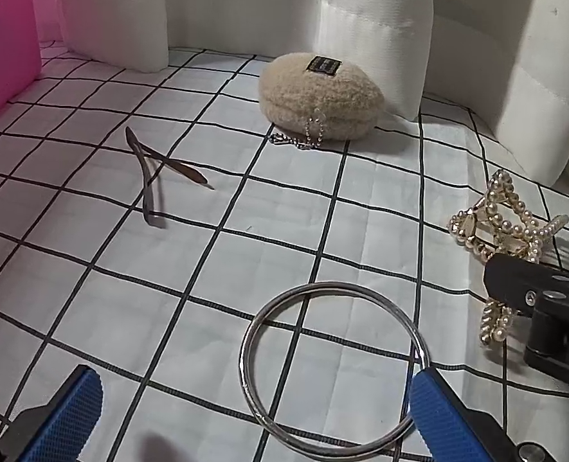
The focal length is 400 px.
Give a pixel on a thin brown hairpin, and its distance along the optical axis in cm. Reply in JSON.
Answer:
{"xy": [148, 178], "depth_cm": 19.7}

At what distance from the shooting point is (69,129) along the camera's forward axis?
8.86 inches

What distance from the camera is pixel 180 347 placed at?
13.8 cm

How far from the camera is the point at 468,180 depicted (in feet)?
0.721

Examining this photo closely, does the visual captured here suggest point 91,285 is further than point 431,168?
No

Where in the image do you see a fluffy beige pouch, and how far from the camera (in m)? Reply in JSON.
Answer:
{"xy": [321, 97], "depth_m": 0.205}

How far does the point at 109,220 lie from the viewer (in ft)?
0.579

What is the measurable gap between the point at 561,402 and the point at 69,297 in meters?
0.221

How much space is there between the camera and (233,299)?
0.506ft

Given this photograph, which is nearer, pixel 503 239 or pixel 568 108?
pixel 503 239

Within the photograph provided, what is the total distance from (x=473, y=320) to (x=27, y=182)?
0.242 meters

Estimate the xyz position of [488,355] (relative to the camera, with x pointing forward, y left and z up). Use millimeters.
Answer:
(146, -88, -51)

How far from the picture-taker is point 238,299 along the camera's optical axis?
15.5cm

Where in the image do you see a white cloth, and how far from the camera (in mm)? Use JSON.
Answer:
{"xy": [192, 319], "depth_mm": 147}

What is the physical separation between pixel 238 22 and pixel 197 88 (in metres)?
0.085

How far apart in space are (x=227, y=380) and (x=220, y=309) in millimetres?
30

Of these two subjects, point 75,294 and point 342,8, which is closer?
point 75,294

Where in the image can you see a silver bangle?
[330, 370]

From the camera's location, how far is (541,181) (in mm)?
233

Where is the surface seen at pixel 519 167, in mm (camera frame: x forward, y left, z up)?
(244, -167, 48)

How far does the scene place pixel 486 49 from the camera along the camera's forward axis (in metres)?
0.251
